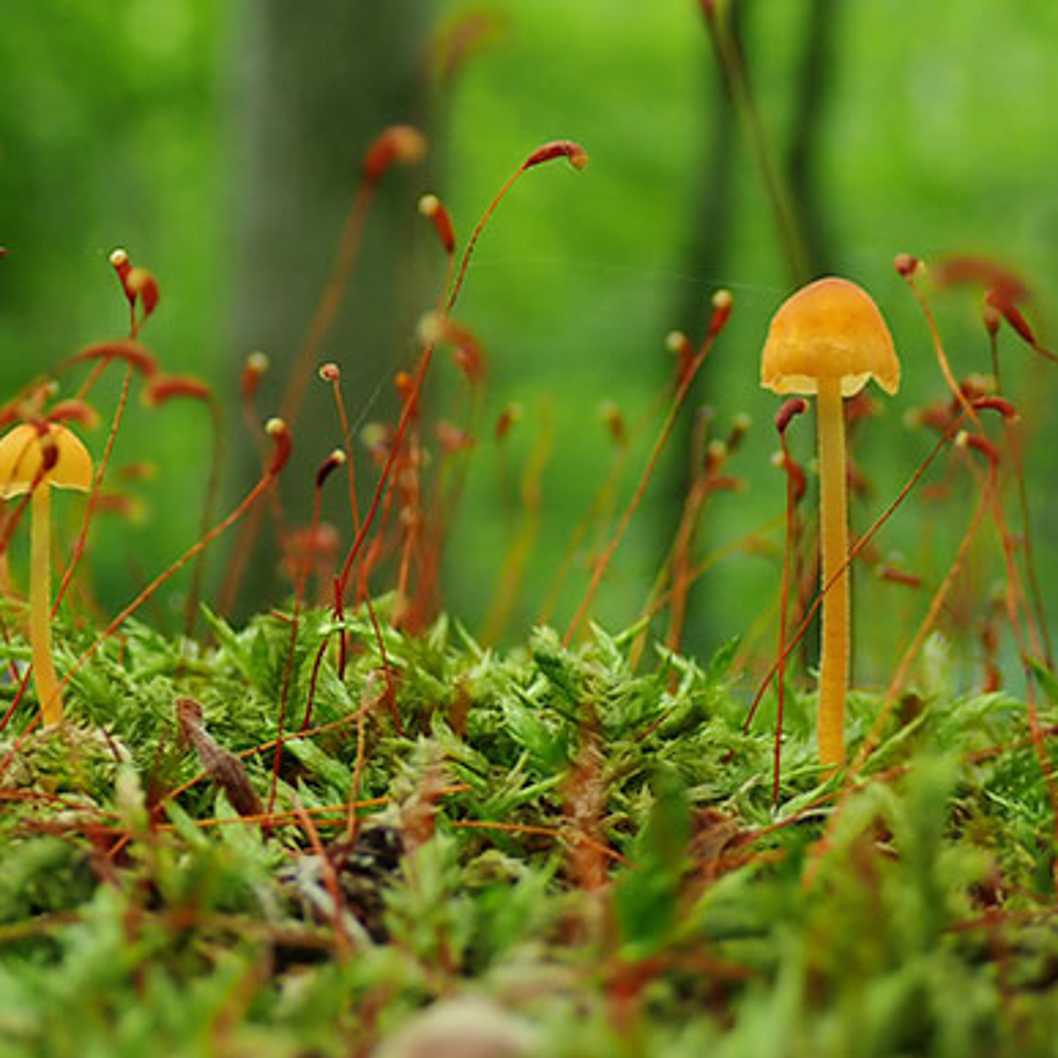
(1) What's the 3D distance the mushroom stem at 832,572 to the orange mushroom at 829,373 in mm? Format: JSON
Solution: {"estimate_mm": 14}
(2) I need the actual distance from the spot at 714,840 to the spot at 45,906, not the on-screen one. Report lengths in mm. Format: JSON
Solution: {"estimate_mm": 42}
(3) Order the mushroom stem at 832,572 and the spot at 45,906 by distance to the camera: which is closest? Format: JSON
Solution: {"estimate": "spot at 45,906"}
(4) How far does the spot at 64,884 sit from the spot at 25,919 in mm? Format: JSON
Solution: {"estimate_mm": 3}
